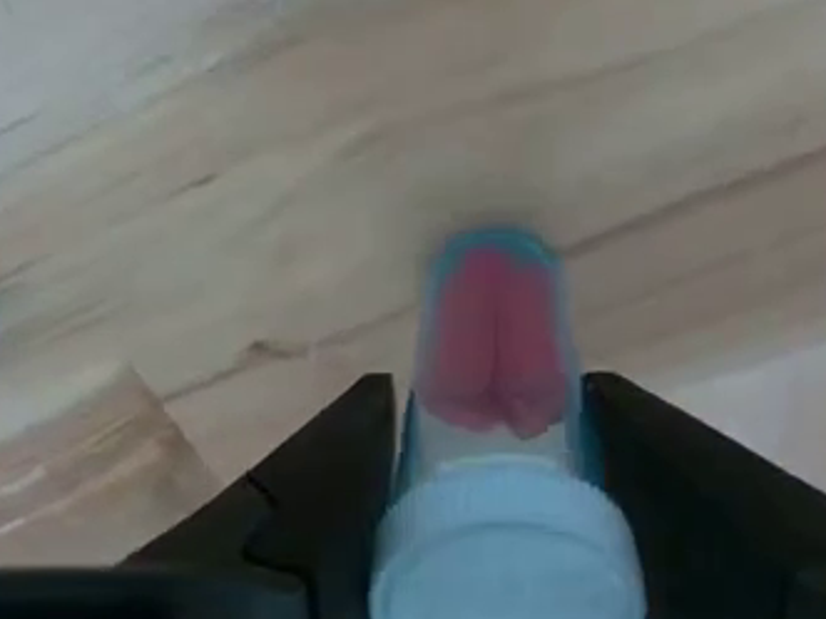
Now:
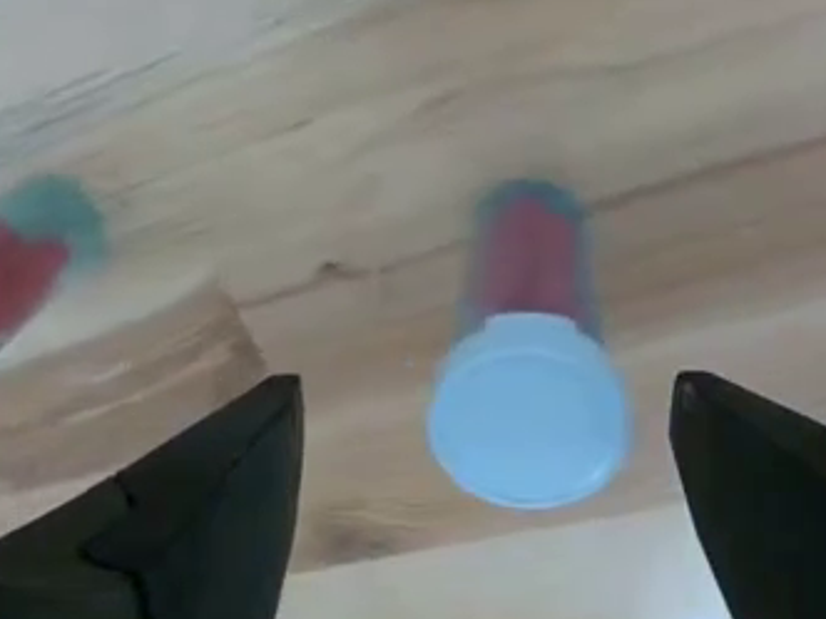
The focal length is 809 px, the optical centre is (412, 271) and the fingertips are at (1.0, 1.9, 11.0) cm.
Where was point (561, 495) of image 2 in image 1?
out of view
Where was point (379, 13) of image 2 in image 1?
[282, 38]
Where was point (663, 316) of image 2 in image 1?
[658, 369]
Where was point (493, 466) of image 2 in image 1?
out of view
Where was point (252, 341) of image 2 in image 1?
[183, 436]
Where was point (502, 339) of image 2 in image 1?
[465, 501]
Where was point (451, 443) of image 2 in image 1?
out of view
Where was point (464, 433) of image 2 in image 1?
out of view
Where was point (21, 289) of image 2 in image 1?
out of view
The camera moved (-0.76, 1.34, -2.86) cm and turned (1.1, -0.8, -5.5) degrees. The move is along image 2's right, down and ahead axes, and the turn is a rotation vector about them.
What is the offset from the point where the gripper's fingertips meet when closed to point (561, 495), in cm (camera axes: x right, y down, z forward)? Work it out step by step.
Same point in image 1: out of view, so can't triangulate
Depth by eye ≈ 10.5 cm
Right of the camera = (x - centre x) * depth / focal length = (561 - 412) * 10.5 / 809 = 1.9 cm
Down from the camera = (y - centre y) * depth / focal length = (495 - 271) * 10.5 / 809 = 2.9 cm
Offset = (right, down, depth) - fingertips = (1.9, 2.9, 10.5) - (1.0, 1.9, 11.0) = (0.9, 1.0, -0.5) cm
Is that point where the fingertips would close? yes
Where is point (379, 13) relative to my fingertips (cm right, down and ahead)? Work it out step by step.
Same point in image 1: (282, 38)
Lens distortion: small
Corrected for the turn = (282, 38) rotated by (-1.1, 0.8, 5.5) degrees = (316, 44)
Parallax in x = 316 - 379 = -63 px
Pixels from centre = 316 - 412 = -96 px
Depth = (focal length * move right - pixels from centre * move ahead) / parallax = (809 * (-0.76) - (-96) * (-2.86)) / (-63) = (-614.84 - 274.56) / (-63) = -889.4 / (-63) = 14.1 cm
Right of the camera = (x - centre x) * depth / focal length = (379 - 412) * 14.1 / 809 = -0.6 cm
Down from the camera = (y - centre y) * depth / focal length = (13 - 271) * 14.1 / 809 = -4.5 cm
Offset = (right, down, depth) - fingertips = (-0.6, -4.5, 14.1) - (1.0, 1.9, 11.0) = (-1.6, -6.4, 3.1) cm
Is that point where the fingertips would close? no
